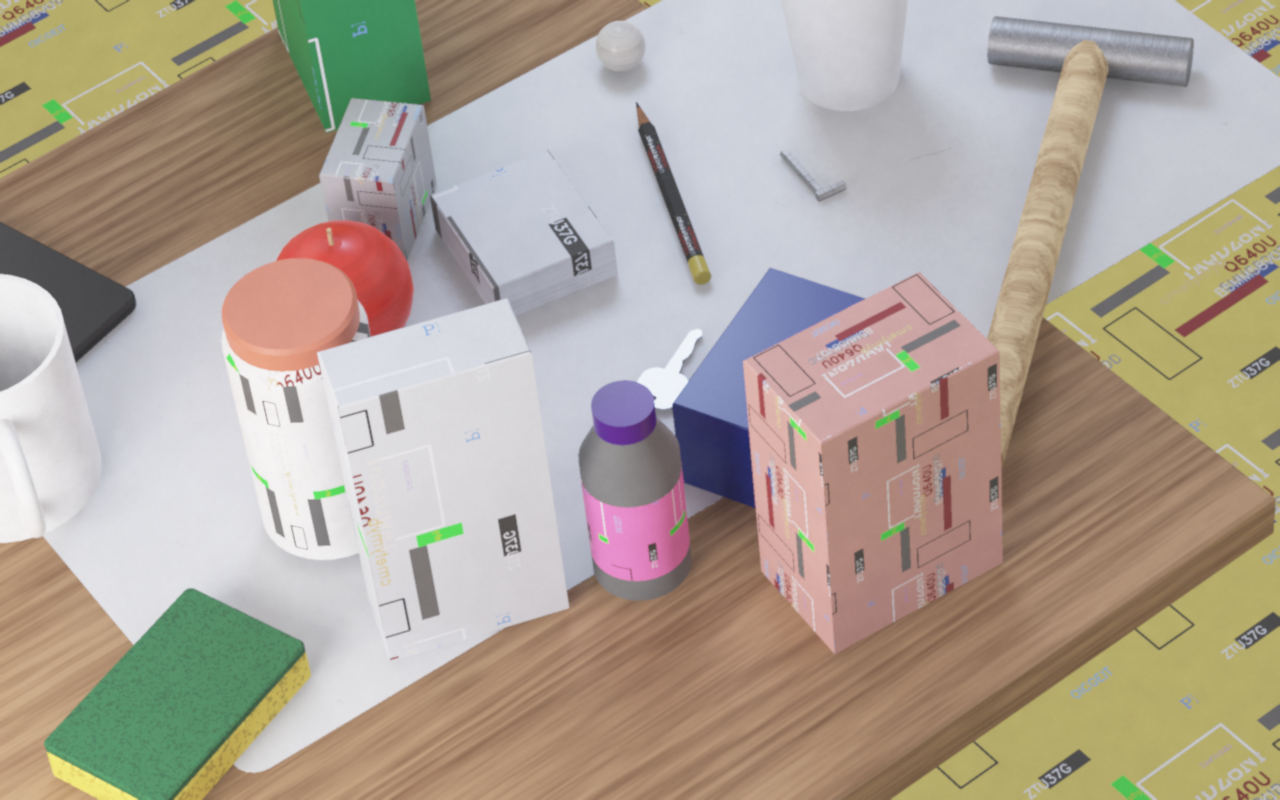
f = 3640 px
Q1. Find the distance between the hammer at (x=1060, y=163) and the box at (x=447, y=477). Use meters.
A1. Somewhere around 0.43 m.

Q2. The hammer at (x=1060, y=163) is how far from the camera, in meters?
A2. Approximately 1.93 m.

Q3. What's the distance from my viewpoint to the mug at (x=40, y=417), in meters?
A3. 1.79 m or so.

Q4. Tell me how far into the scene the box at (x=447, y=477) sits, measured from the camera. Use meters.
A4. Roughly 1.69 m.

Q5. Depth to the spot at (x=24, y=387), please. Use meters.
A5. It's about 1.77 m away.

